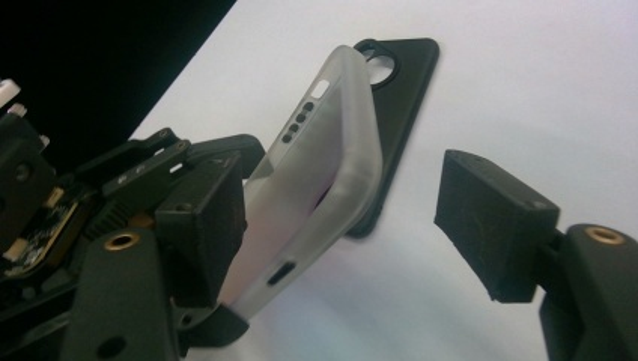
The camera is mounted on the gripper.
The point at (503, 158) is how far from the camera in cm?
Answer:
19.7 cm
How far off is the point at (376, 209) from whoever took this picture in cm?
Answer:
22.1 cm
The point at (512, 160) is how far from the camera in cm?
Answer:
19.4 cm
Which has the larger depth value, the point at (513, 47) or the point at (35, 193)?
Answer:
The point at (513, 47)
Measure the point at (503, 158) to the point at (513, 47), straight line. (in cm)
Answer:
8.6 cm
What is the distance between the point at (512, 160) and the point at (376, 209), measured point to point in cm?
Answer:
8.7 cm
